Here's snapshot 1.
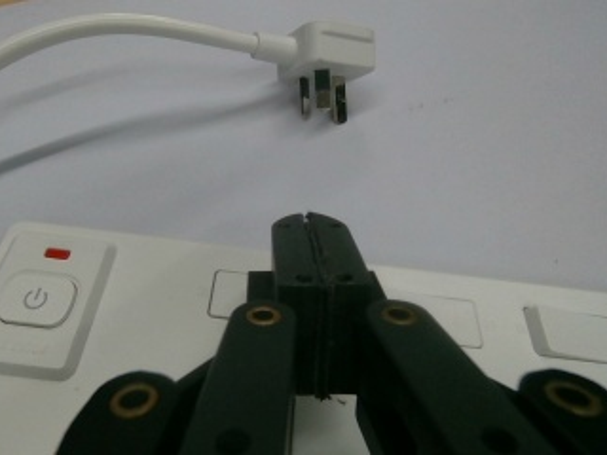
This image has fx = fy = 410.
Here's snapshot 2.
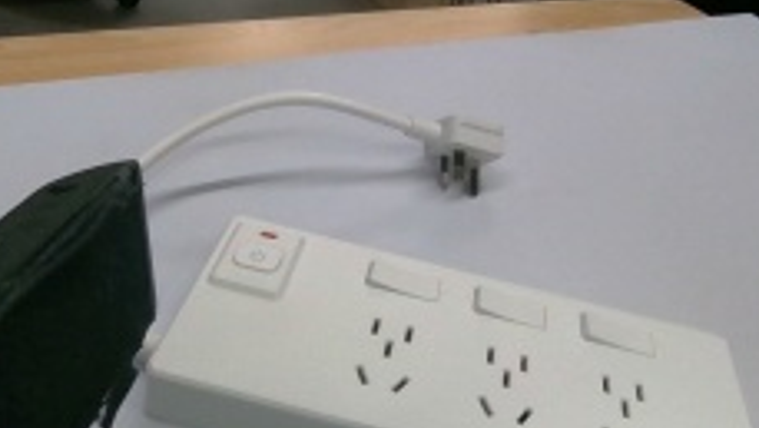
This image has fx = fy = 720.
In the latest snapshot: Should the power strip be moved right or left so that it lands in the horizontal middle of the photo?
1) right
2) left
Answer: 2
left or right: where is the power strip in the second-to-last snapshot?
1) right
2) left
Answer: 2
